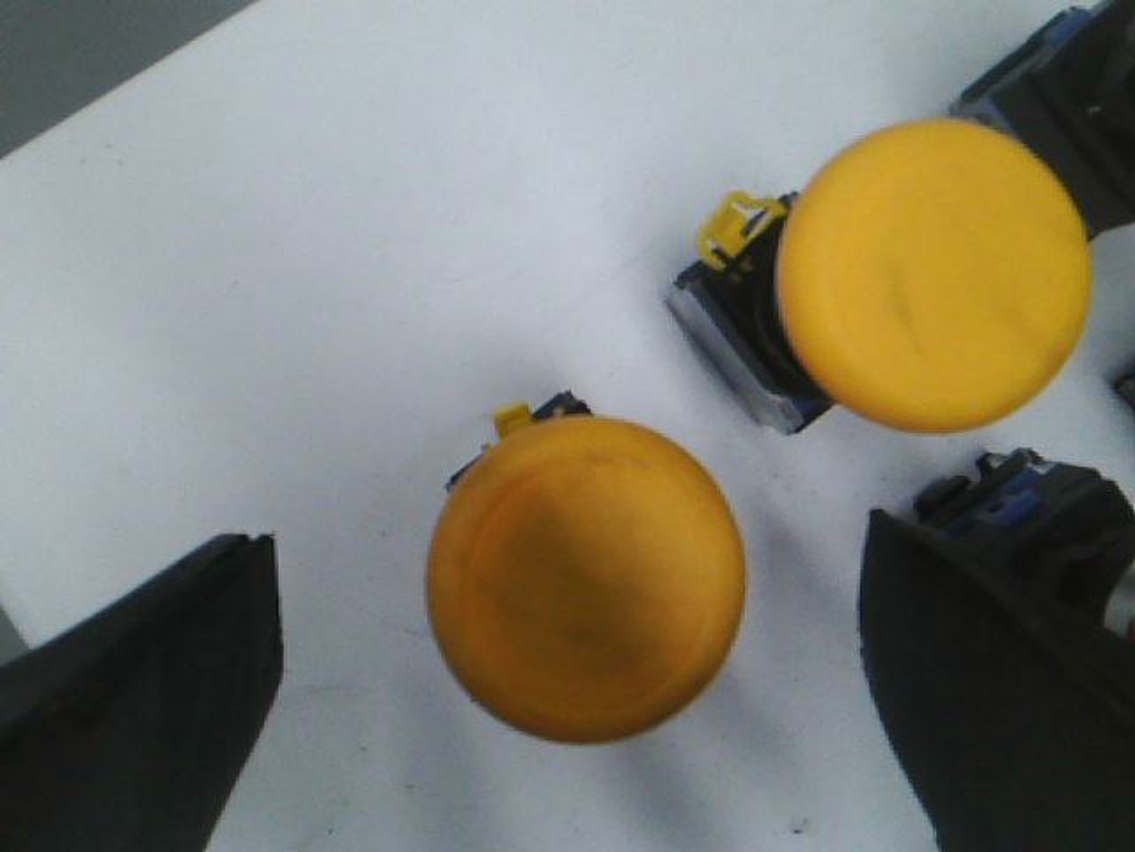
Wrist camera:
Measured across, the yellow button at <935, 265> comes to 3.7 centimeters.
